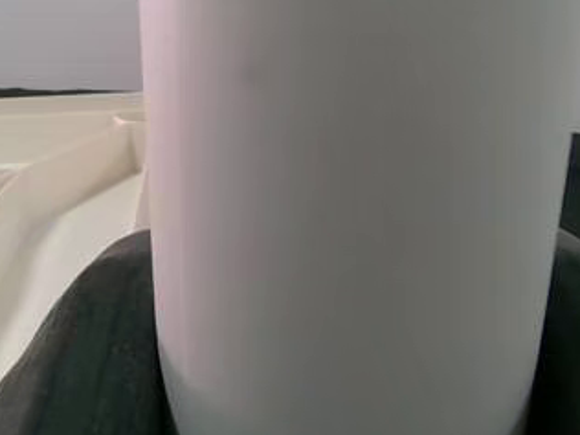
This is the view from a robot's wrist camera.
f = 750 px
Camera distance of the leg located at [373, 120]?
Around 0.053 metres
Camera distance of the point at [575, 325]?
Around 0.066 metres
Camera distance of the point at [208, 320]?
Around 0.059 metres
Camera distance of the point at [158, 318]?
Around 0.065 metres
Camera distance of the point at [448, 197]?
Around 0.055 metres
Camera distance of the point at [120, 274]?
Around 0.071 metres
